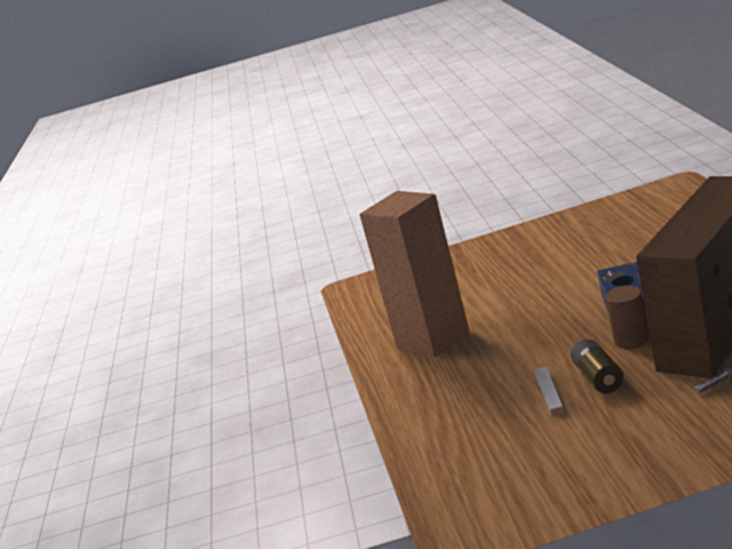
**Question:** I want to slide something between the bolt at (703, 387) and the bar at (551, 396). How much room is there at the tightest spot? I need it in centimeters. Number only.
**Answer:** 10.1

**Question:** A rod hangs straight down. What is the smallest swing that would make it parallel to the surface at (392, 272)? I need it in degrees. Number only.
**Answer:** 0

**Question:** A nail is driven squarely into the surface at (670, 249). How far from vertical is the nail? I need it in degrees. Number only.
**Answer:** 0

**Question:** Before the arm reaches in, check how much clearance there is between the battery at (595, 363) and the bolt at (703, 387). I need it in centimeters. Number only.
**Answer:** 5.6

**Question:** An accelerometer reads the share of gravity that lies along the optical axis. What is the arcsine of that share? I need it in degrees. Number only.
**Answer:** 23

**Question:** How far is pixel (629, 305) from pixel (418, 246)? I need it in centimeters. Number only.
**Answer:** 19.0

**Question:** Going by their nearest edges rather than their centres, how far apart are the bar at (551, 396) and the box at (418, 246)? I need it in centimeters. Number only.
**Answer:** 11.0

